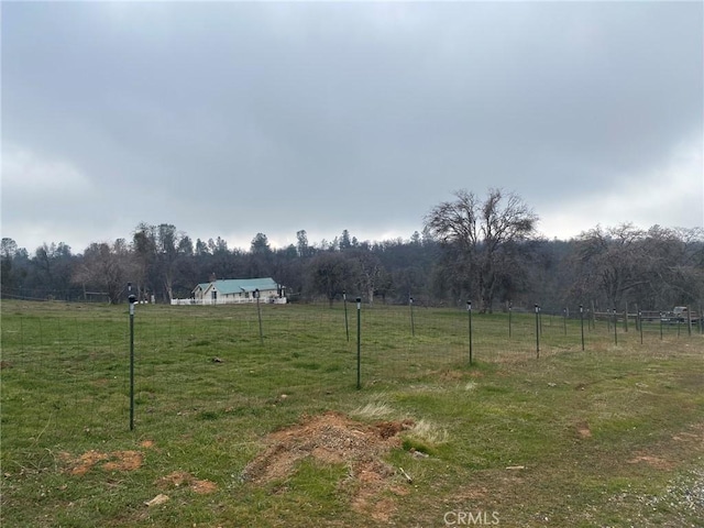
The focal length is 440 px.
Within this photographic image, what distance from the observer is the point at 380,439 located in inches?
221

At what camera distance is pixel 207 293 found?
7475cm

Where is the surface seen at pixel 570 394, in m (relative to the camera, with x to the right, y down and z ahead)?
(4.41, 2.64, 8.98)

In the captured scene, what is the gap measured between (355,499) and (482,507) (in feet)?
3.76

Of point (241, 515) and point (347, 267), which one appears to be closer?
point (241, 515)

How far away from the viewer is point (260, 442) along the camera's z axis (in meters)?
5.57

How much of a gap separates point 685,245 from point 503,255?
15.0 m

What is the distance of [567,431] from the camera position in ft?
21.1

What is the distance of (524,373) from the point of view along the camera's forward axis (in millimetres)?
11078

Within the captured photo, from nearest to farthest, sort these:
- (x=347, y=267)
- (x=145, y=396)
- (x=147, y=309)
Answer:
(x=145, y=396) < (x=147, y=309) < (x=347, y=267)

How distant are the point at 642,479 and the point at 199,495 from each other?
4.59 meters

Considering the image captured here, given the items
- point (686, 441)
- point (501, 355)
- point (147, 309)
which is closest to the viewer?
point (686, 441)

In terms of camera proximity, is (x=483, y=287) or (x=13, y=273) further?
(x=13, y=273)

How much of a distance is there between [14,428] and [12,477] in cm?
175

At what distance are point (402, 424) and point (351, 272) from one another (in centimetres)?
4866

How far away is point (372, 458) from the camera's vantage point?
4934 millimetres

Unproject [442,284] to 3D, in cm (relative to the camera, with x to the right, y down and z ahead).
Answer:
(886, 199, 4341)

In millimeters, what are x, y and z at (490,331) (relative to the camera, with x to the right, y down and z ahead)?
(7436, 3644, 23938)

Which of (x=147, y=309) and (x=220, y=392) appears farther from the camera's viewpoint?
(x=147, y=309)

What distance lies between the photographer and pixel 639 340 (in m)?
22.0

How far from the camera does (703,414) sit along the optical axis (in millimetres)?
7875

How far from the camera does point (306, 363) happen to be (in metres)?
11.1

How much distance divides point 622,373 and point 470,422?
752cm
